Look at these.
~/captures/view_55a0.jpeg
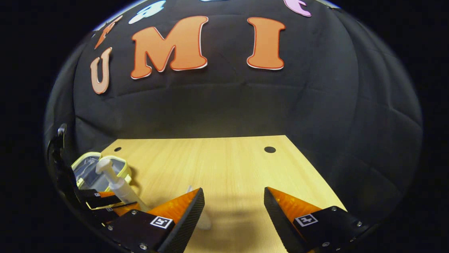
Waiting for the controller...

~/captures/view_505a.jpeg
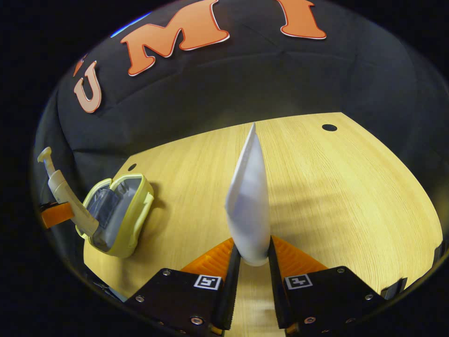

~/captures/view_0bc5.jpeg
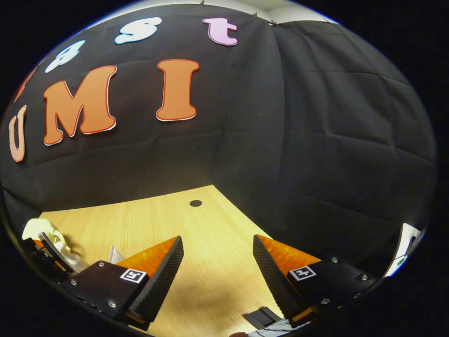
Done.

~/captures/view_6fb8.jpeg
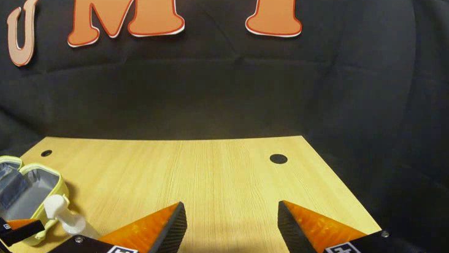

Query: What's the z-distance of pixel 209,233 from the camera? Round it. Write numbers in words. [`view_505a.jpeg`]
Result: twenty-seven centimetres
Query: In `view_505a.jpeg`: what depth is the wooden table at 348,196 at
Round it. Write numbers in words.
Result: twenty-two centimetres
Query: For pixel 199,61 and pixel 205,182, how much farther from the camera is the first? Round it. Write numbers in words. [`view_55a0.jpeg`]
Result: nine centimetres
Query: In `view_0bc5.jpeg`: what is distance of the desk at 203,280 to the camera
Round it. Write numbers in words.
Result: twenty-five centimetres
